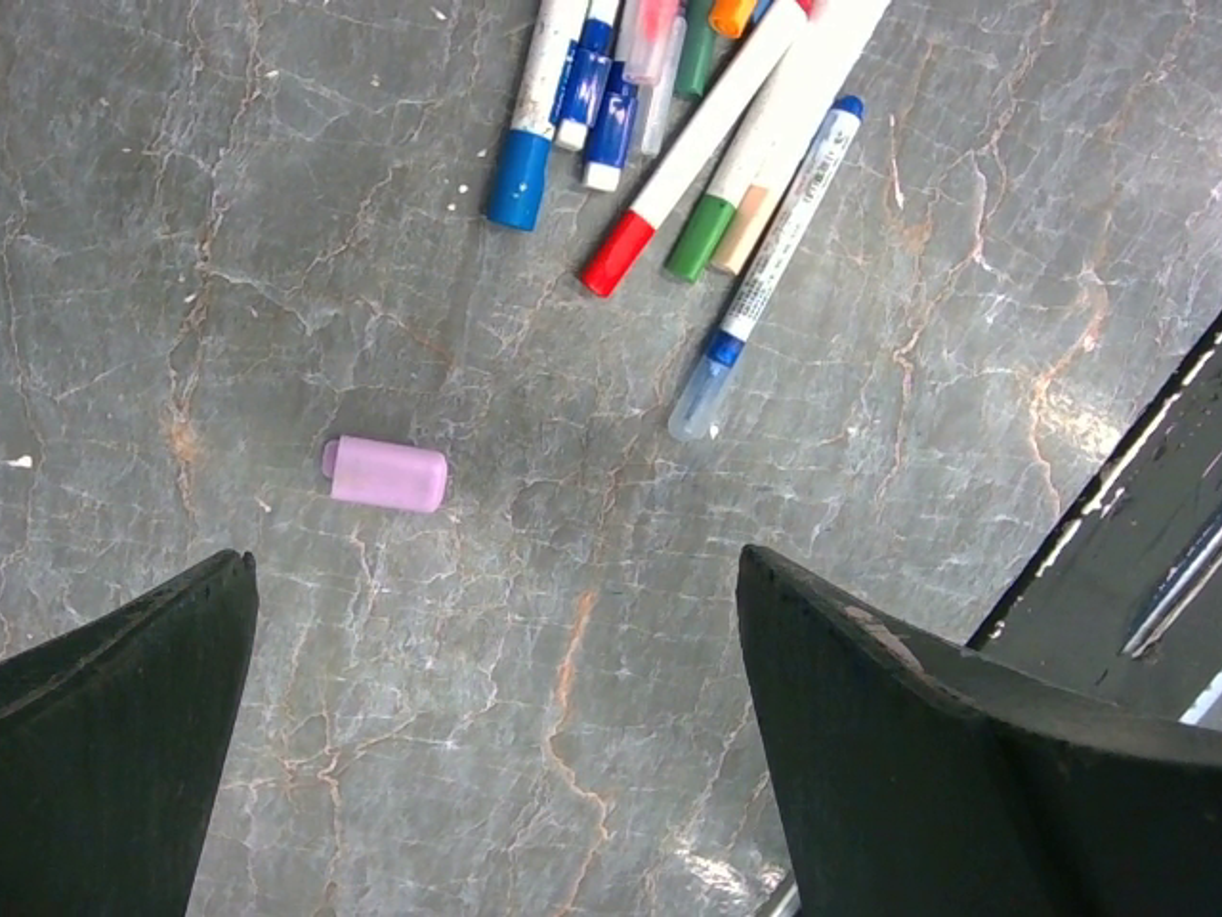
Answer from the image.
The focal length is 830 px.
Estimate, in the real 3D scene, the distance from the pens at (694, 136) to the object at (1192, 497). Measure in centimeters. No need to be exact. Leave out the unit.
28
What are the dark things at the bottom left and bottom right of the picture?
The gripper's fingers
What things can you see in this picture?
I can see a group of markers and pens, a small light purple object, a grey marble-patterned surface, and dark gripper fingers.
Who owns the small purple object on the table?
I can't tell from the photo who owns it.
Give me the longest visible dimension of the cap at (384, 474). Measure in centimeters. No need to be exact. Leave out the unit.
5
